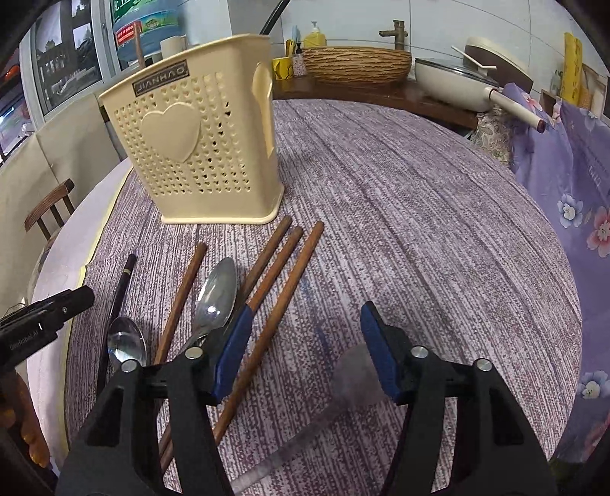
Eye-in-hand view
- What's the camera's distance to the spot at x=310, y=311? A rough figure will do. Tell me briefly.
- It's 15 centimeters away.
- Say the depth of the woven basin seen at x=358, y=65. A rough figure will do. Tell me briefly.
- Looks like 51 centimeters.
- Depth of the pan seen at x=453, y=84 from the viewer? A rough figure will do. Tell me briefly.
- The camera is 41 centimeters from the pan seen at x=453, y=84.
